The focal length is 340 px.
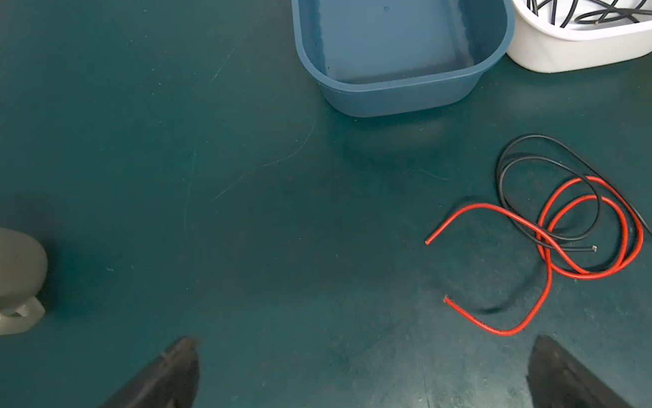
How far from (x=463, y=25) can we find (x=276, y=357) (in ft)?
1.017

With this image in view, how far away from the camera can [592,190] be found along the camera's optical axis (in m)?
0.247

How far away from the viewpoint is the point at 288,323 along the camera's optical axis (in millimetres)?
267

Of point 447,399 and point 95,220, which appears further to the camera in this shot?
point 95,220

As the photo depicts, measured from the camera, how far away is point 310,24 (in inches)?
11.29

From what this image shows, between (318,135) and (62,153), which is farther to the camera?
(62,153)

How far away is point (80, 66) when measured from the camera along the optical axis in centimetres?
35.6

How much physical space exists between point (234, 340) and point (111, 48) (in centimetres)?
30.0

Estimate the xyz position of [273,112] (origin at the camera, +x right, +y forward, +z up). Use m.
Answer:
(-0.046, 0.309, 0.080)

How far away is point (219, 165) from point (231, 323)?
0.122 metres

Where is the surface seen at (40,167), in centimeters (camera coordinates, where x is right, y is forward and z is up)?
(-25.9, 33.5, 3.4)

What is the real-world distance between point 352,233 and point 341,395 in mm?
106

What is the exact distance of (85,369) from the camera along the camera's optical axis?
284mm

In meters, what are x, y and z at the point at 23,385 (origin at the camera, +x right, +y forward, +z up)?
(-0.222, 0.289, -0.124)

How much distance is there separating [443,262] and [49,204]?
342 millimetres

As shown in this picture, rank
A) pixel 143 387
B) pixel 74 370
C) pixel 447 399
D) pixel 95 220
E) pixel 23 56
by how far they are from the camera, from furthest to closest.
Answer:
1. pixel 23 56
2. pixel 95 220
3. pixel 74 370
4. pixel 447 399
5. pixel 143 387

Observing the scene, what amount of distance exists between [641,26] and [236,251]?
34.0 centimetres

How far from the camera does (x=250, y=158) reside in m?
0.303

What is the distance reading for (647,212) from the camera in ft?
0.782

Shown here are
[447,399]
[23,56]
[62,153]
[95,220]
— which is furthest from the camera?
[23,56]

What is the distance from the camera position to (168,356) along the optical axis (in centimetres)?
9.6

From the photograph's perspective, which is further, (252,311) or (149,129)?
(149,129)

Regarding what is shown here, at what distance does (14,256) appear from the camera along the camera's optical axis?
27.4 centimetres
